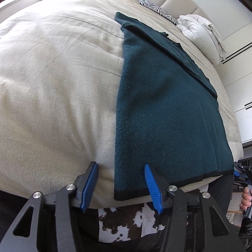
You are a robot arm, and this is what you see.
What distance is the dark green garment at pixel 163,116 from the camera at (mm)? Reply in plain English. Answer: 176 mm, roughly.
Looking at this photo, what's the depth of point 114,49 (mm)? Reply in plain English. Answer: Roughly 180 mm.
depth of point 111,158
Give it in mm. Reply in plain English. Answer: 116 mm, roughly.
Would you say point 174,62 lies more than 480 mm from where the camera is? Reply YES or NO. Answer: NO.
